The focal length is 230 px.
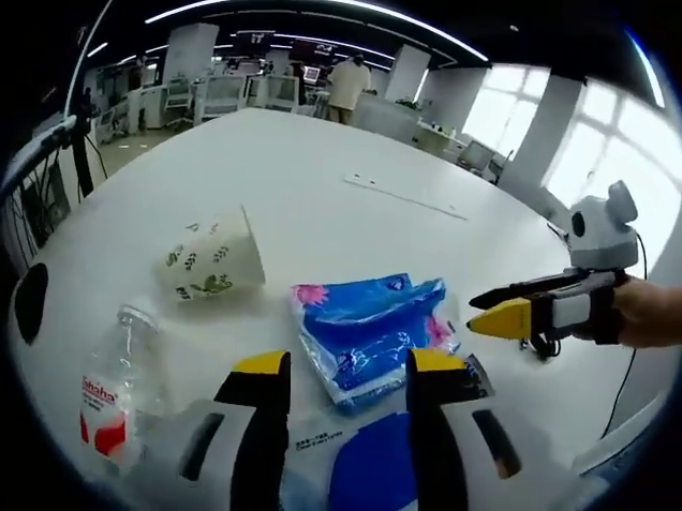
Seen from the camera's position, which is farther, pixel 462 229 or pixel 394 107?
pixel 394 107

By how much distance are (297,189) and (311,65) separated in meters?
3.189

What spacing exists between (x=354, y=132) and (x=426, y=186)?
0.413 metres

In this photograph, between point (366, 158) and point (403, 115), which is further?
point (403, 115)

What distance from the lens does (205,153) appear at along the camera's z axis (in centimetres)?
35.3

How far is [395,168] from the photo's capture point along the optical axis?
1.752 ft

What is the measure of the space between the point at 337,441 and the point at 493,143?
4031mm

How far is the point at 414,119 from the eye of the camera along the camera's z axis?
129.7 cm

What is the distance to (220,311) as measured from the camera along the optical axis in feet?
0.527

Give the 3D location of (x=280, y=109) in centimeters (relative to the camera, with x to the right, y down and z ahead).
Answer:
(-66.2, -155.2, 199.9)

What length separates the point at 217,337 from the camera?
144mm

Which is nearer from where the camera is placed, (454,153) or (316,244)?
(316,244)

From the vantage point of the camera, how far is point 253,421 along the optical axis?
2.09 inches

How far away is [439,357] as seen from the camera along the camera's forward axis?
0.095m

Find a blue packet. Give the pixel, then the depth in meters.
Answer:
(368, 335), 0.151 meters

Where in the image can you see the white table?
(320, 180)

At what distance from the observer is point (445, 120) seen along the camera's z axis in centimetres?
410.5

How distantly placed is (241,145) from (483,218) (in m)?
0.597

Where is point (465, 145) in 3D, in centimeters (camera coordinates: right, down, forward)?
(182.8, -162.7, 268.0)
